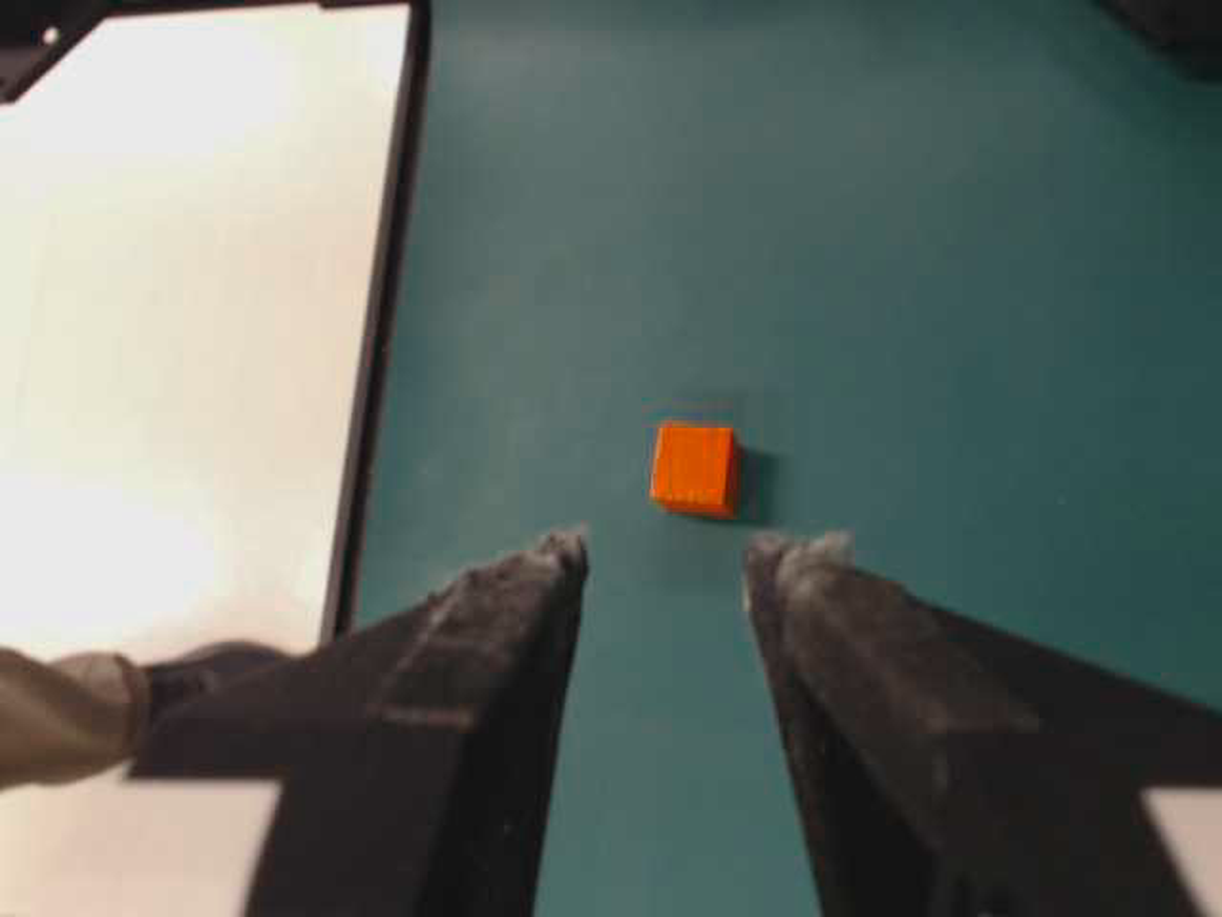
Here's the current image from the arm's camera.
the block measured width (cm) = 2.7
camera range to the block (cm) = 39.9
